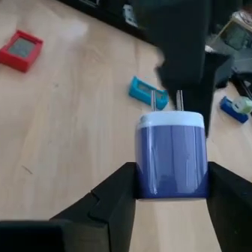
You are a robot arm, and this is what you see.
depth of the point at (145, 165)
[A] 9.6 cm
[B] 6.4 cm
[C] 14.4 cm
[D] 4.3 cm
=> A
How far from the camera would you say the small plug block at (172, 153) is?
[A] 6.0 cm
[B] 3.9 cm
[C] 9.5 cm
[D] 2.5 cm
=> C
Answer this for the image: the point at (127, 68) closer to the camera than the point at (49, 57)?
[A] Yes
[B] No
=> B
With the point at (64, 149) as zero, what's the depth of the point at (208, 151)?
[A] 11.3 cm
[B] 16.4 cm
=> A
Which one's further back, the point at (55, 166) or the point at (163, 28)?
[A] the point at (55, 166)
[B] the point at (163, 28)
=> A
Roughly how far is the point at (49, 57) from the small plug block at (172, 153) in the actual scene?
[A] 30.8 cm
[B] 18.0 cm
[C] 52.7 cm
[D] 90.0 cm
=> A
